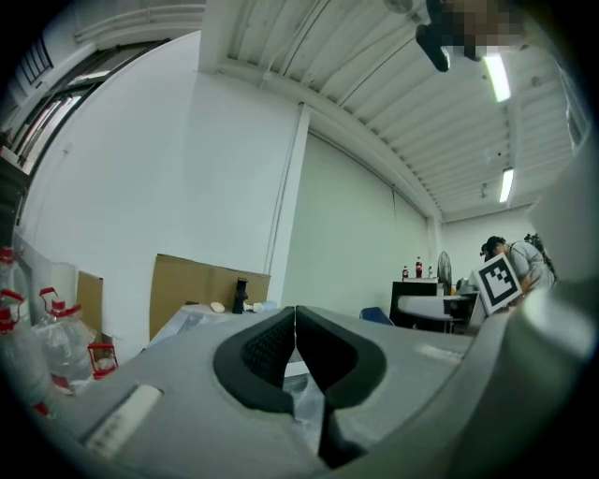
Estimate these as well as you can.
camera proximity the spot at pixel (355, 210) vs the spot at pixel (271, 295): The spot at pixel (271, 295).
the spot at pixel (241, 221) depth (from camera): 77.6 centimeters.
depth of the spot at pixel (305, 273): 113.9 centimeters.
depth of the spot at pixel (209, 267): 63.2 centimeters.
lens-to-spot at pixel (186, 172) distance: 65.7 centimeters.
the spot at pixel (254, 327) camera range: 7.2 centimeters.
